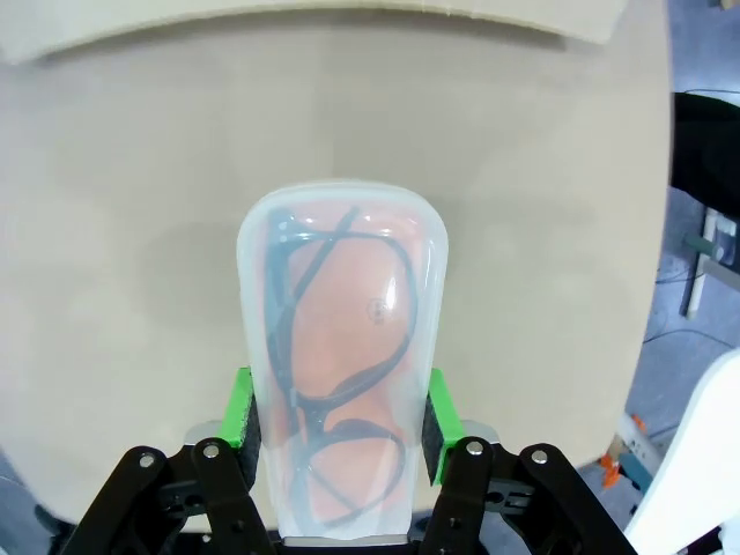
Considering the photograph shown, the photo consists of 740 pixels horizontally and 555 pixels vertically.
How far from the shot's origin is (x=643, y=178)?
0.24 m

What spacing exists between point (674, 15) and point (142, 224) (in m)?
1.76

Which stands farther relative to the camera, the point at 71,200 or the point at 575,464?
the point at 575,464

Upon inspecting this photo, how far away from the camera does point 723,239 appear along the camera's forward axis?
1.31 m

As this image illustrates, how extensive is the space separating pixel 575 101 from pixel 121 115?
0.861 feet

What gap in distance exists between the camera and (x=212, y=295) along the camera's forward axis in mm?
238

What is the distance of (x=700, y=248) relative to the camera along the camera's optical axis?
48.65 inches

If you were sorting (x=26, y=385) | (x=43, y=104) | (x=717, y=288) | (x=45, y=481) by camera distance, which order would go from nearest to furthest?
(x=43, y=104) < (x=26, y=385) < (x=45, y=481) < (x=717, y=288)

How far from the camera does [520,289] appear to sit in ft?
0.86

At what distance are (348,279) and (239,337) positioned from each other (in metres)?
0.15

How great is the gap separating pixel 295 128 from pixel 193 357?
0.16 meters

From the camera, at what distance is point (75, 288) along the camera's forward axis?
224 mm

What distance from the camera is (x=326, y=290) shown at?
0.13 metres

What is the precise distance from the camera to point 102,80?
6.97 inches

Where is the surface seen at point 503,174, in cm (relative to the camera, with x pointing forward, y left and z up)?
(22.9, -7.8, 6.5)

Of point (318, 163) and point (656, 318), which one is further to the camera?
point (656, 318)

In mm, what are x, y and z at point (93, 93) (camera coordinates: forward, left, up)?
(179, 155, 107)

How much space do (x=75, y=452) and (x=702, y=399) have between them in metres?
0.66

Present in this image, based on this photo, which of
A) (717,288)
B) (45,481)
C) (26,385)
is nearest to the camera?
(26,385)

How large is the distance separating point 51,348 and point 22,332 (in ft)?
0.09

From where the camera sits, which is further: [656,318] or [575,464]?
[656,318]

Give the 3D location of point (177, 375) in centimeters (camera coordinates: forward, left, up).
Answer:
(25.8, 13.0, -6.1)

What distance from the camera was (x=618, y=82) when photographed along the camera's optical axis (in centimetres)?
21.2
